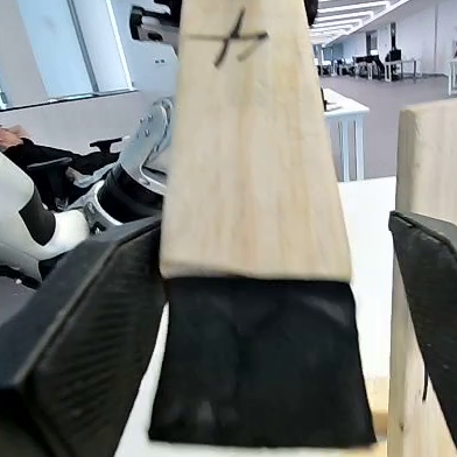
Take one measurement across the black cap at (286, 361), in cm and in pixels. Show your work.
Actual size ≈ 4.3 cm
Opposite edges: (163, 361), (360, 361)
Size in pixels = 360 − 163 = 197 px
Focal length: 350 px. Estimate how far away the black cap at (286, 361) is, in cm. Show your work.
Distance = focal length × actual size ÷ size in pixels = 350 × 4.3 ÷ 197 = 7.6 cm
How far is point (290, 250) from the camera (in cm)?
8.4
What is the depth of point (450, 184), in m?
0.123
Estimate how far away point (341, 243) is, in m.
0.085
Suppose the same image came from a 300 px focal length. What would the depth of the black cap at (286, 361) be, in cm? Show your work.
Distance = focal length × actual size ÷ size in pixels = 300 × 4.3 ÷ 197 = 6.5 cm
